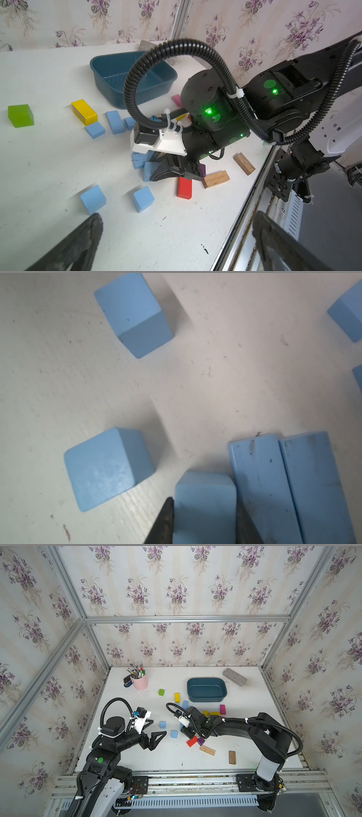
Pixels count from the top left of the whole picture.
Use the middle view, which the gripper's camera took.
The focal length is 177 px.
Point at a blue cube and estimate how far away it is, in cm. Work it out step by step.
Position in the image: (204, 524)
Edges: (174, 513), (236, 514)
Apparent size = sqrt((236 - 174)**2 + (514 - 513)**2) = 62 px
Physical size ~ 2.9 cm
Distance = focal length * physical size / apparent size = 177 * 2.9 / 62 = 8.3 cm
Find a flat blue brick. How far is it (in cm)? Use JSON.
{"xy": [260, 491], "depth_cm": 10.4}
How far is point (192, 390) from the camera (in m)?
0.124
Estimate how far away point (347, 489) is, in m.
0.117
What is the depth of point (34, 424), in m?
0.120
